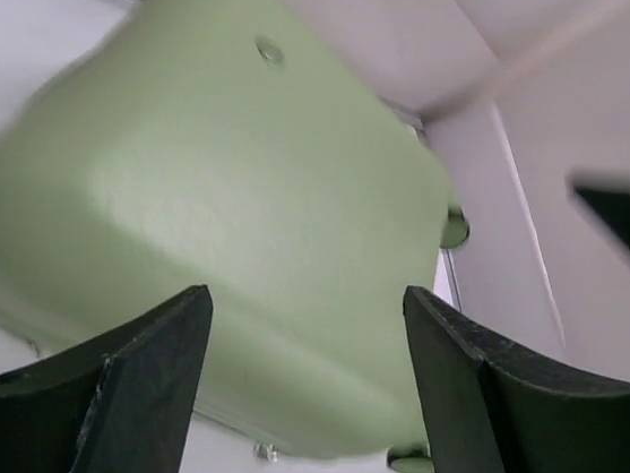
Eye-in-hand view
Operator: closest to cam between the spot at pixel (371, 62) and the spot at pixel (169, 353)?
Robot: The closer one is the spot at pixel (169, 353).
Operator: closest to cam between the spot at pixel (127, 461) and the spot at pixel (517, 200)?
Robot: The closer one is the spot at pixel (127, 461).
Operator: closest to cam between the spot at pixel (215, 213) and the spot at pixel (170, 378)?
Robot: The closer one is the spot at pixel (170, 378).
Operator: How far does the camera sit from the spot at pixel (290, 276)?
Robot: Around 326 mm.
